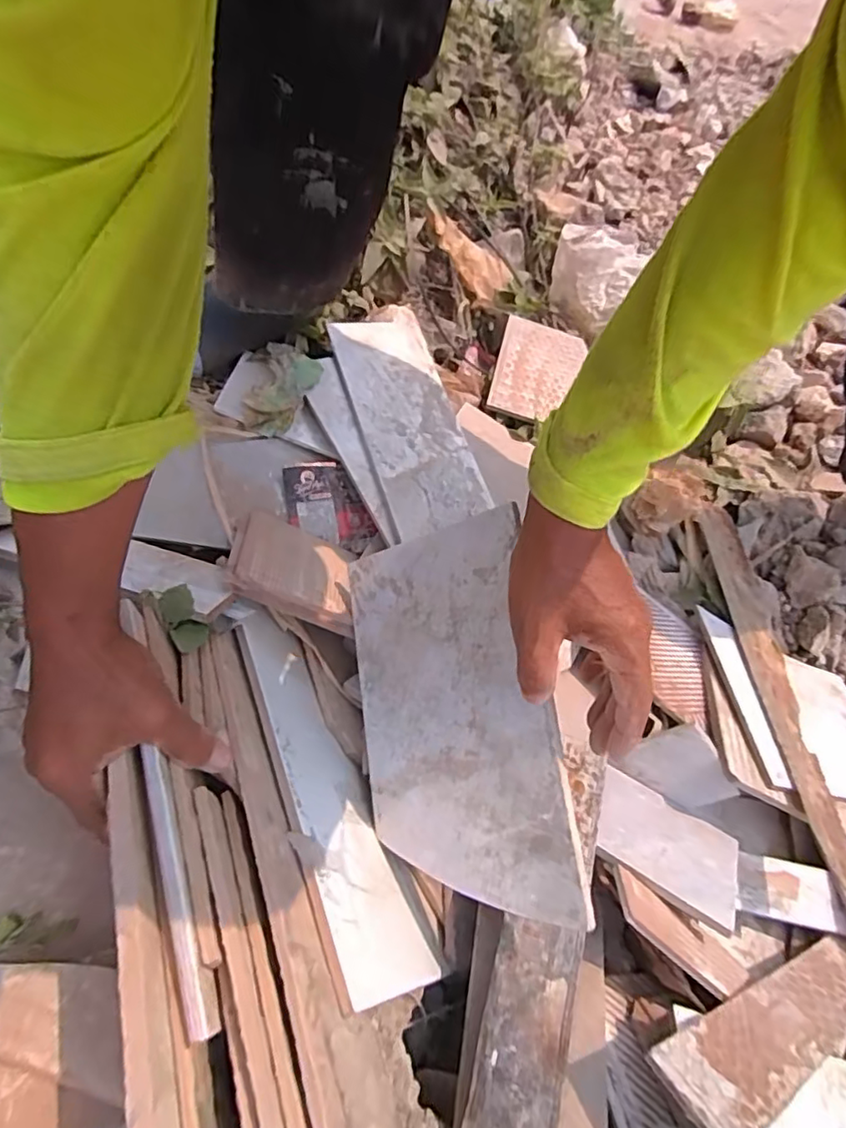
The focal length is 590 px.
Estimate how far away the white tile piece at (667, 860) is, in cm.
47.0
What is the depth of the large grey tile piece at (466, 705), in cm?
42.5
